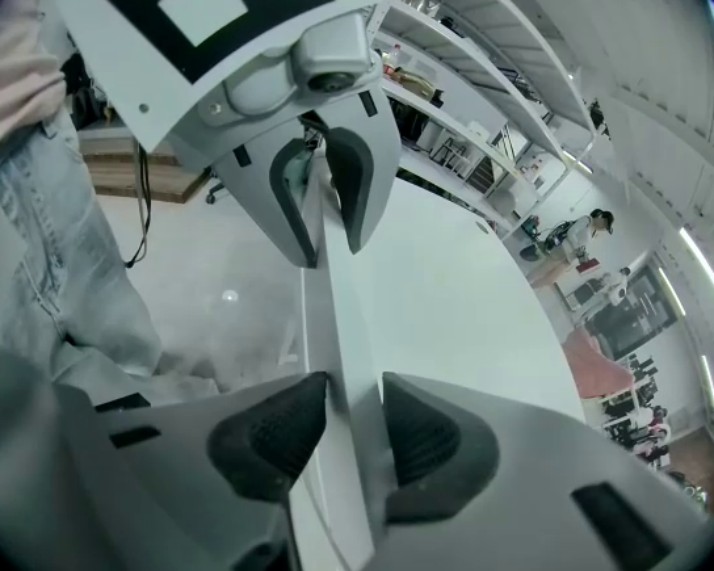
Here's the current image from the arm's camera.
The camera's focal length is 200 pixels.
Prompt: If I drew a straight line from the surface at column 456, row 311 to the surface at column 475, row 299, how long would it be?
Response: ~0.072 m

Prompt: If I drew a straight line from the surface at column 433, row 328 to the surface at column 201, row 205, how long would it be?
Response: ~1.589 m

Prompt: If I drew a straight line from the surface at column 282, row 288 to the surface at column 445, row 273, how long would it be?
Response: ~0.925 m

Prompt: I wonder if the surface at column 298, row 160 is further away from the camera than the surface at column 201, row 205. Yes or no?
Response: Yes

